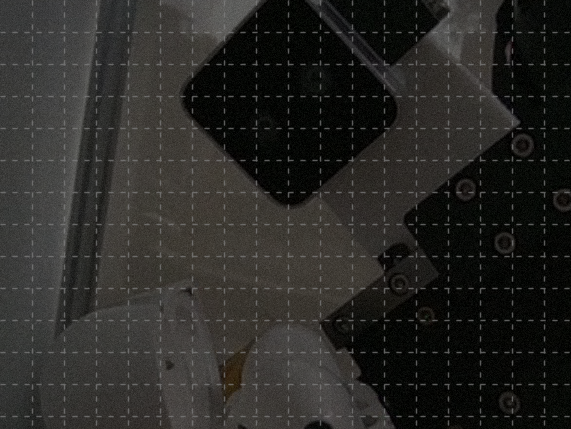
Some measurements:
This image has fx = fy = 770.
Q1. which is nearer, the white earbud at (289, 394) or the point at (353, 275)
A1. The white earbud at (289, 394).

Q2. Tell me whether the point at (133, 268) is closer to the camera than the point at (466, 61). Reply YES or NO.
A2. NO.

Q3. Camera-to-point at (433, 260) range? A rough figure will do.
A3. 18 cm.

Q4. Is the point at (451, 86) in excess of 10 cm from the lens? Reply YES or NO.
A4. YES.

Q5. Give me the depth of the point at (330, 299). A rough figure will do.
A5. 87 cm.

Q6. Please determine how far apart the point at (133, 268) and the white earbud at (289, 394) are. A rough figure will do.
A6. 92 cm.

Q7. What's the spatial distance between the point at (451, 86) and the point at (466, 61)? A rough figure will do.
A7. 66 cm.

